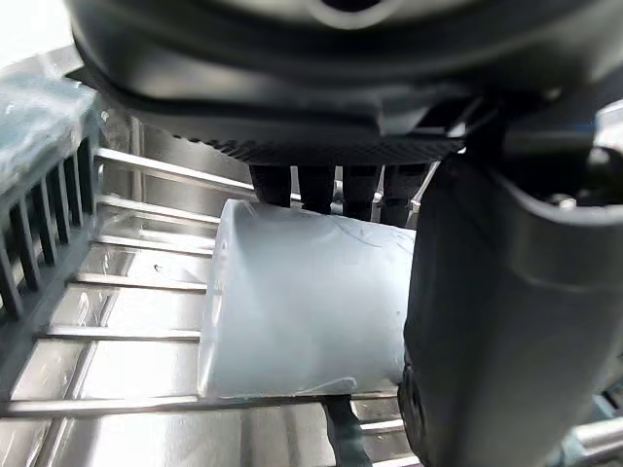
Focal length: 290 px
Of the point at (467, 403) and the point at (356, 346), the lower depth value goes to the point at (467, 403).
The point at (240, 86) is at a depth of 0.05 metres.
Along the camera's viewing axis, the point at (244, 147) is 0.07 metres out.
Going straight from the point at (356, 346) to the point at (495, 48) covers 0.08 metres.
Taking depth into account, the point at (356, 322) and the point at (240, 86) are 0.07 metres apart.
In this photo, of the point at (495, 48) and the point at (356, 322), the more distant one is the point at (356, 322).
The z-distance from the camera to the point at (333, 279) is 0.09 metres.
